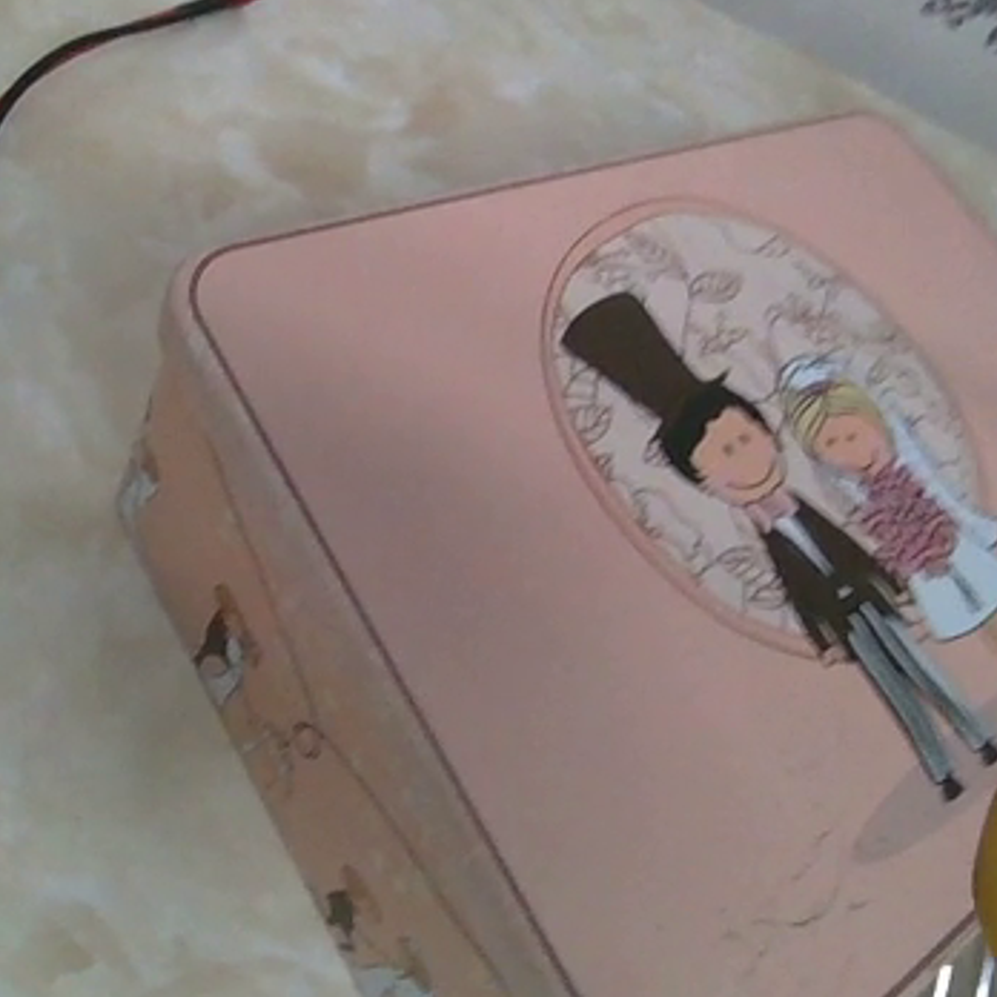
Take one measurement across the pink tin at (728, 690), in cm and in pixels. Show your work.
Physical size ≈ 17.8 cm
Edge pixels: (328, 230), (952, 948)
Apparent size = sqrt((952 - 328)^2 + (948 - 230)^2) = 951 px
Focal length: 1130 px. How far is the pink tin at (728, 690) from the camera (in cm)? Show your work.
Depth = focal length * physical size / apparent size = 1130 * 17.8 / 951 = 21.2 cm
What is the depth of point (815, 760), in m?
0.208
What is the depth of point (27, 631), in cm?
25.3
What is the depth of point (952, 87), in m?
0.533
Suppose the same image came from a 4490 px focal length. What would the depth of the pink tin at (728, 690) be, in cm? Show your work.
Depth = focal length * physical size / apparent size = 4490 * 17.8 / 951 = 84.0 cm
